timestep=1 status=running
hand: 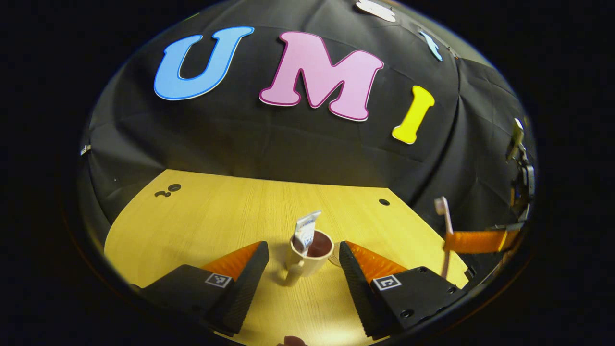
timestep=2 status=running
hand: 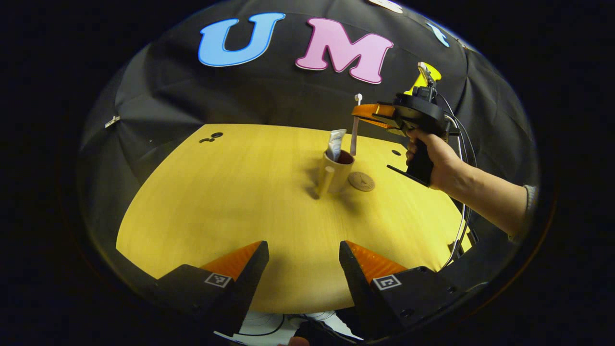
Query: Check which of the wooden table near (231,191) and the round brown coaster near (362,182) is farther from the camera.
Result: the round brown coaster
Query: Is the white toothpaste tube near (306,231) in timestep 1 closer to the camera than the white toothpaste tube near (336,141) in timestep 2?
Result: yes
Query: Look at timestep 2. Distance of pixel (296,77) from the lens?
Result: 46.8 centimeters
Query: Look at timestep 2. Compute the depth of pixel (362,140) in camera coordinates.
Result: 69.9 centimeters
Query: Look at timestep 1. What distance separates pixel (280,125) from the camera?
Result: 44.7 centimeters
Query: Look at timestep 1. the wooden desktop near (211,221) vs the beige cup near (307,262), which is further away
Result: the wooden desktop
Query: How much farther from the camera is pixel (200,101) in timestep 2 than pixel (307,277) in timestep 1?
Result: 22.4 centimeters
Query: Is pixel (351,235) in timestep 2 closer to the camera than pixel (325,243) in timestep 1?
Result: no
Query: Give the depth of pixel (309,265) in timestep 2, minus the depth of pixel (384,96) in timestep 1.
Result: -17.3 centimeters
